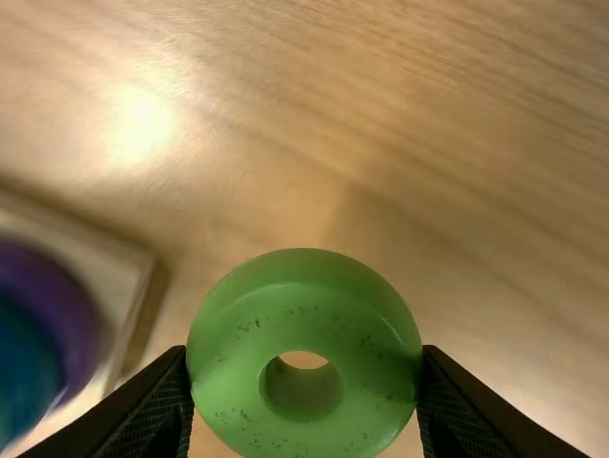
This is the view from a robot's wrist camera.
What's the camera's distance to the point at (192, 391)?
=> 84 millimetres.
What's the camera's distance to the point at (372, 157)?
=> 138 millimetres.
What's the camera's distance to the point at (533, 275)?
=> 151 millimetres.
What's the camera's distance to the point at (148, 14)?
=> 126 millimetres.
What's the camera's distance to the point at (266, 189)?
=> 146 millimetres.
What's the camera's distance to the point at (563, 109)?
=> 127 millimetres.
